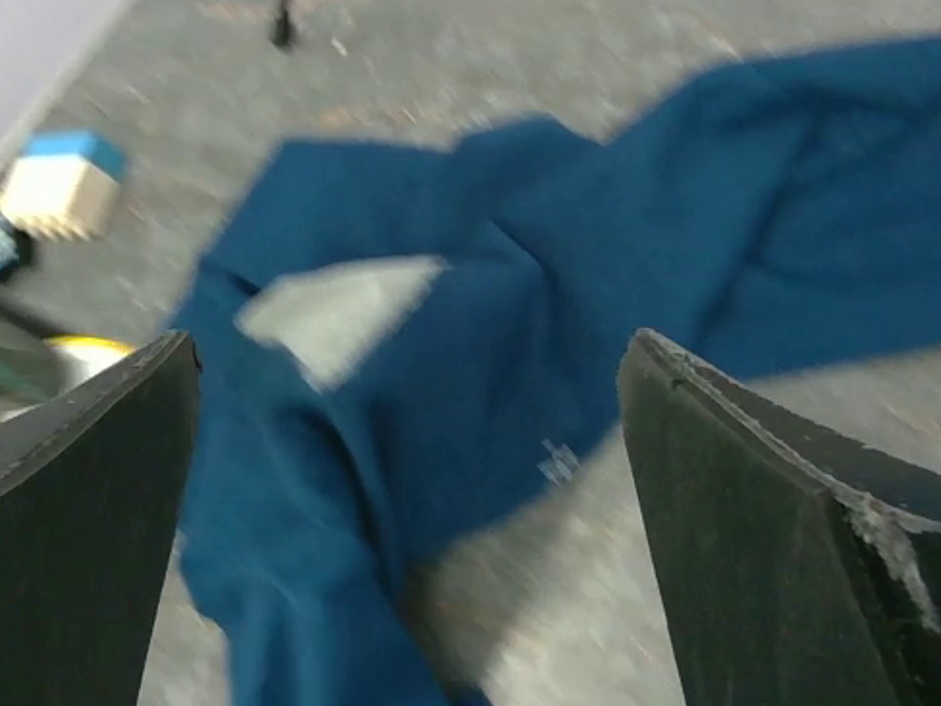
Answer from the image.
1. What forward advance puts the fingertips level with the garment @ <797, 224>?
145 millimeters
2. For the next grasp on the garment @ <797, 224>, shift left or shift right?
Right
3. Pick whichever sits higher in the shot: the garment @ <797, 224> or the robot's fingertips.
The garment @ <797, 224>
